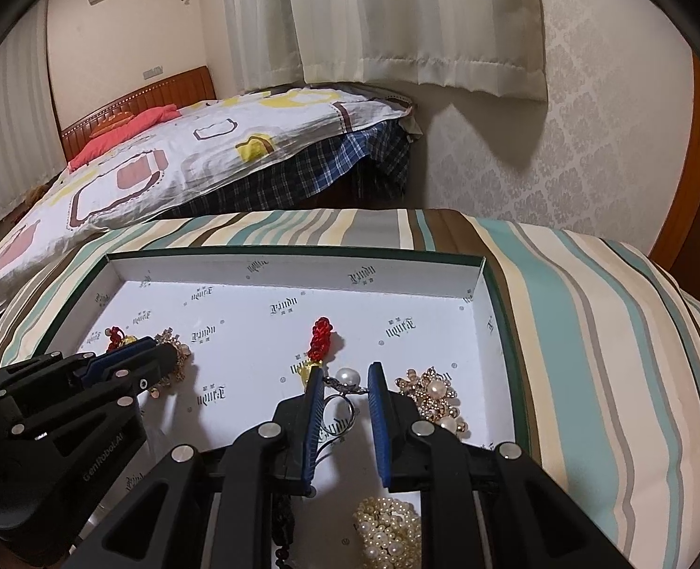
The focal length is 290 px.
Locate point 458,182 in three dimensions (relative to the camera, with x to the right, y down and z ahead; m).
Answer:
(0.306, -0.292, 0.740)

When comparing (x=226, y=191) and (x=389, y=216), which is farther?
(x=226, y=191)

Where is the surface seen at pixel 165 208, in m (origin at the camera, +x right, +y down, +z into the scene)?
(-0.358, -0.156, 0.467)

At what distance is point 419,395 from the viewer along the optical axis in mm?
130

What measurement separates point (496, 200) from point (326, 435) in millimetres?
734

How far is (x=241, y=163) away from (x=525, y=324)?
57.6 cm

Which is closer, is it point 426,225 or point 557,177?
point 426,225

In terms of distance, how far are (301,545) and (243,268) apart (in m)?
0.173

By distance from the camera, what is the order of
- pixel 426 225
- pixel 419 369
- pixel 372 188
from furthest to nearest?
pixel 372 188 → pixel 426 225 → pixel 419 369

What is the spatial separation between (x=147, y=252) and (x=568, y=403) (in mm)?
324

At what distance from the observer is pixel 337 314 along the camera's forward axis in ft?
0.585

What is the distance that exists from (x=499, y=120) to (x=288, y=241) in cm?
61.5

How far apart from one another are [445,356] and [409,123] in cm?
75.5

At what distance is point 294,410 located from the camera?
0.087 metres

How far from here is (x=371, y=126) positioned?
25.59 inches

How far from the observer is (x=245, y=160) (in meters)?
0.536

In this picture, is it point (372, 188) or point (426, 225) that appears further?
point (372, 188)

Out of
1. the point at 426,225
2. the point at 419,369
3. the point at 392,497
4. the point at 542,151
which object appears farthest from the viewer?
the point at 542,151

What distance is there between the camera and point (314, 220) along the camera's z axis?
11.62 inches

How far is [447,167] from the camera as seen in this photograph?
741mm

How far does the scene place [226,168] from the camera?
1.712ft

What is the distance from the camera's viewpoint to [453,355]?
0.151 m

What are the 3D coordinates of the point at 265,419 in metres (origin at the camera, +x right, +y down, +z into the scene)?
(-0.043, 0.068, 0.130)
